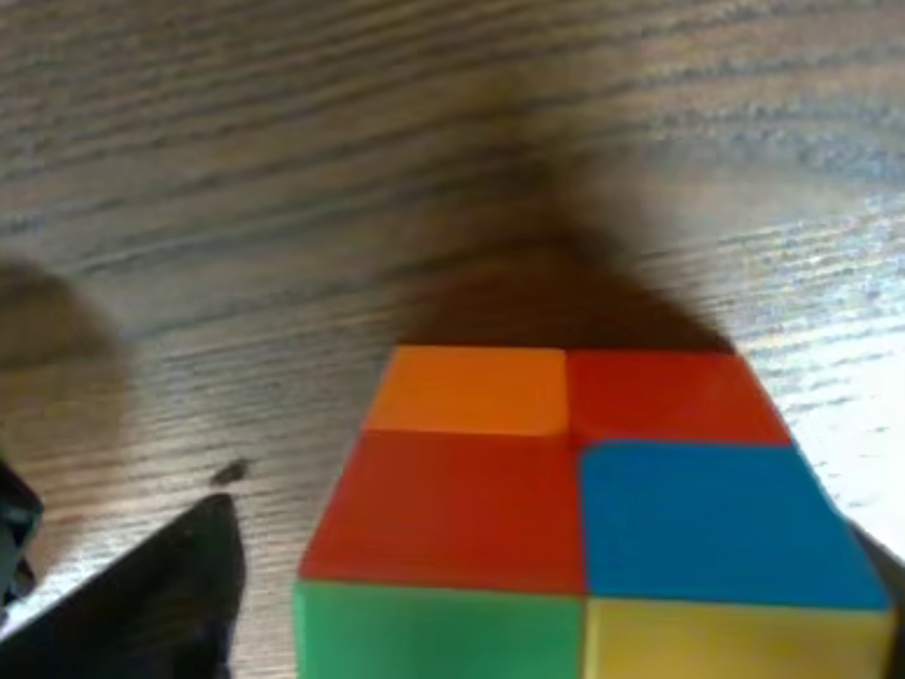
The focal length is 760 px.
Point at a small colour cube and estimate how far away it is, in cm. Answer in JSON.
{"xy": [581, 530], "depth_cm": 6.8}
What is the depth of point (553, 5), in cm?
9.4
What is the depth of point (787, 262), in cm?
10.1
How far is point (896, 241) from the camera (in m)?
0.099
